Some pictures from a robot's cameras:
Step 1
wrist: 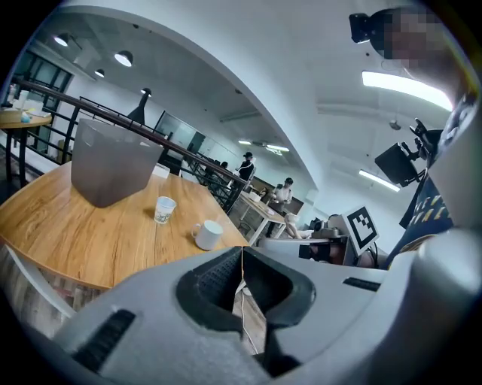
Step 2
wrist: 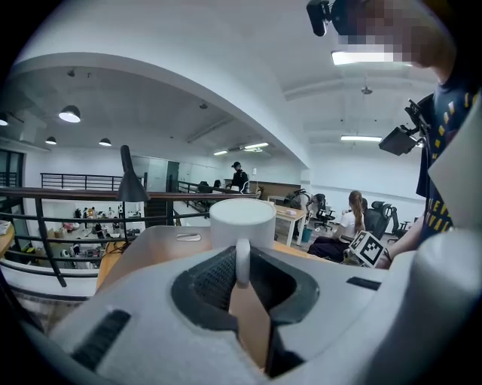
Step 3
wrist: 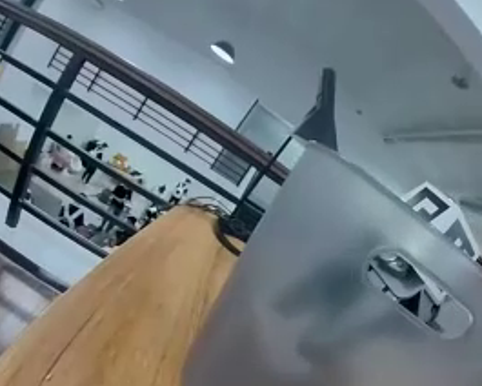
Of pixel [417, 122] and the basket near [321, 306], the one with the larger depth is pixel [417, 122].
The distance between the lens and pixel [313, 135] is 0.6 m.
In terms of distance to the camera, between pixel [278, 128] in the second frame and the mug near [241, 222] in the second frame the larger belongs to pixel [278, 128] in the second frame.
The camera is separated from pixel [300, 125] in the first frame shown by 2.0 m.
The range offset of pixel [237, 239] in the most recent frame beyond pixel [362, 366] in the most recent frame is 0.6 m.
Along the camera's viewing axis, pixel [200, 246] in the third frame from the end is 0.4 m out.
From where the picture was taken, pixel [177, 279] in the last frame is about 0.4 m away.
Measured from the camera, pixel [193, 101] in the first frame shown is 4.3 m away.
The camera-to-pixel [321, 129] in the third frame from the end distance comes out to 2.4 m.
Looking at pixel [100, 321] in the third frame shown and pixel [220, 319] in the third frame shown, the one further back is pixel [100, 321] in the third frame shown.
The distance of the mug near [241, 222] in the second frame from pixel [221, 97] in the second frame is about 1.5 m.
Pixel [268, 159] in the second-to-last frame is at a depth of 5.3 m.
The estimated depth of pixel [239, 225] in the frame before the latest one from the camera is 0.1 m.
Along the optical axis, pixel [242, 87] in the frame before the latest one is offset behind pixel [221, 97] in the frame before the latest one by 0.2 m.
